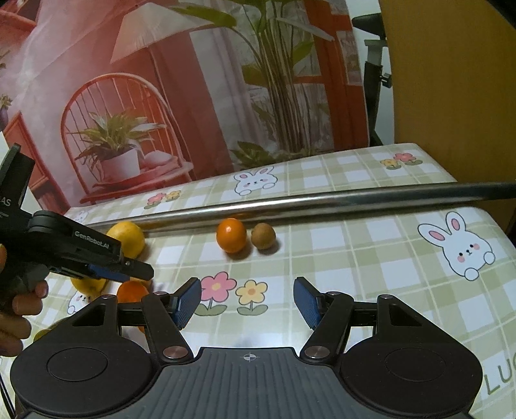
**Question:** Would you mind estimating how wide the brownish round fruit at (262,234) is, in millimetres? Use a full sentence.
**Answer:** The brownish round fruit at (262,234) has a width of 27 mm.

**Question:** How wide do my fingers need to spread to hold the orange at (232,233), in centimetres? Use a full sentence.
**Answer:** In reality, the orange at (232,233) is 3.5 cm wide.

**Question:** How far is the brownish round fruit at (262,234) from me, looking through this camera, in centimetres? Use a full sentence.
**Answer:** Looking through the camera, the brownish round fruit at (262,234) is about 25.5 cm away.

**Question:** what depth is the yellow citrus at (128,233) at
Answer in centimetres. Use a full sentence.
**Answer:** The distance between the lens and the yellow citrus at (128,233) is 29.6 cm.

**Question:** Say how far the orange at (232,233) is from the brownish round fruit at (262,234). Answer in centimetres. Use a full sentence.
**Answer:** Going straight from the orange at (232,233) to the brownish round fruit at (262,234) covers 3.3 cm.

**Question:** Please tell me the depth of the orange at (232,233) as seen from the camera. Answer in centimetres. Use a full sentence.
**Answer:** The depth of the orange at (232,233) is 26.2 cm.

